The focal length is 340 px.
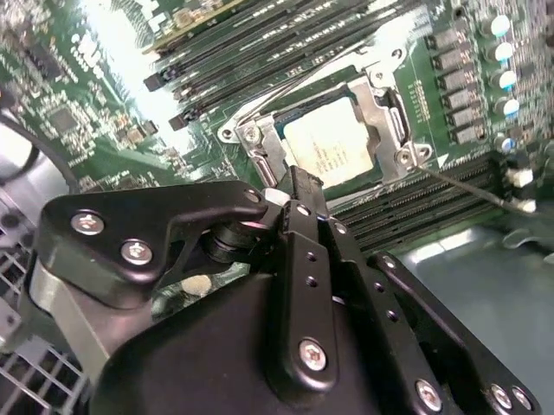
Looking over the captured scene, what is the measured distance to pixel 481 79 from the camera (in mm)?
175

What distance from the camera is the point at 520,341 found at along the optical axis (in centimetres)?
15.5

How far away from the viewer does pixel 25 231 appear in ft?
0.743

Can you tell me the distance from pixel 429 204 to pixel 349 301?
0.138 m

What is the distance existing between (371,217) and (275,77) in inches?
3.97

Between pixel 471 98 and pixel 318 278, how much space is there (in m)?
0.151

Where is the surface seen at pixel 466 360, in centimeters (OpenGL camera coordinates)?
(4.9, -4.0, -8.7)

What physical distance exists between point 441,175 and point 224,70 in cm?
13.6

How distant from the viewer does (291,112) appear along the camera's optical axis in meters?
0.177

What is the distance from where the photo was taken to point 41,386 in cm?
20.1

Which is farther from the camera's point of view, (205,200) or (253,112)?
(253,112)

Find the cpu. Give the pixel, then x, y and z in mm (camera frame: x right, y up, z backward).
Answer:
(333, 147), at (31, 31, -182)

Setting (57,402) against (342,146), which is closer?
(342,146)

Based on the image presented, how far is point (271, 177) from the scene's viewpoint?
0.631 ft

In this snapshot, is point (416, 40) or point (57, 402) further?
point (57, 402)

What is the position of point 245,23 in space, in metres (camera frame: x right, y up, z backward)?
(-0.014, 0.085, -0.159)

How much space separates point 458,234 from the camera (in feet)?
0.723

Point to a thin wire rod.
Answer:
[472, 188]

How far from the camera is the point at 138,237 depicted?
2.88 inches
